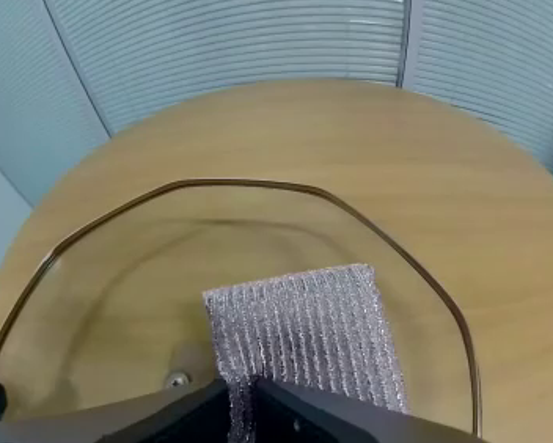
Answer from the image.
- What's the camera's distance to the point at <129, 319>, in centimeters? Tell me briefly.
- From the lens, the point at <129, 319> is about 17.4 cm away.
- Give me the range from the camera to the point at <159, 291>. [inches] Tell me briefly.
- The distance from the camera to the point at <159, 291> is 7.6 in.
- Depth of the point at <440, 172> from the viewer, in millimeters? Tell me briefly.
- The camera is separated from the point at <440, 172> by 303 mm.
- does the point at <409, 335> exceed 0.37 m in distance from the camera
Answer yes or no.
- No.
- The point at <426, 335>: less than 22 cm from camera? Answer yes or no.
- Yes.
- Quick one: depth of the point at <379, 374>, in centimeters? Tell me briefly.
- Measured from the camera, the point at <379, 374> is 10.3 cm away.
